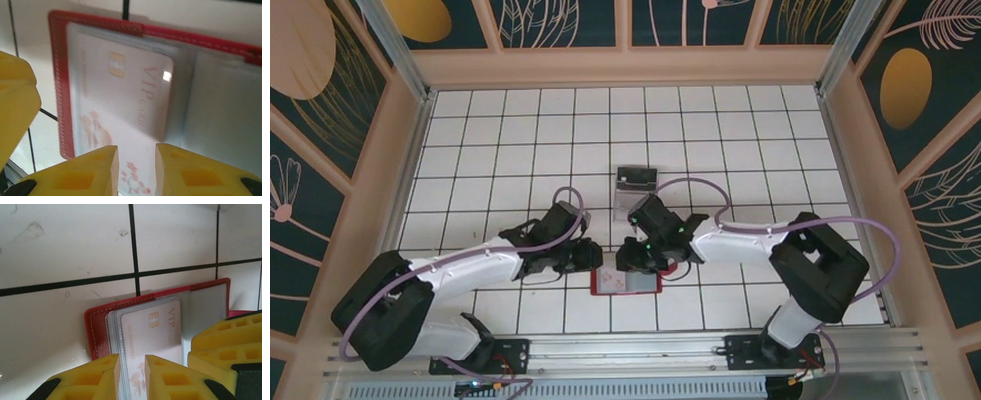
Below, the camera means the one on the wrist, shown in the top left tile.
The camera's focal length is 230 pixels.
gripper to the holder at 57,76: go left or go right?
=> left
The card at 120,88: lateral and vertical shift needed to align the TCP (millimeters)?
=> 7 left and 18 up
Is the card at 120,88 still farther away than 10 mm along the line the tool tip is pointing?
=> Yes.
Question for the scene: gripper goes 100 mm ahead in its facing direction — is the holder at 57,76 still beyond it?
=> No.
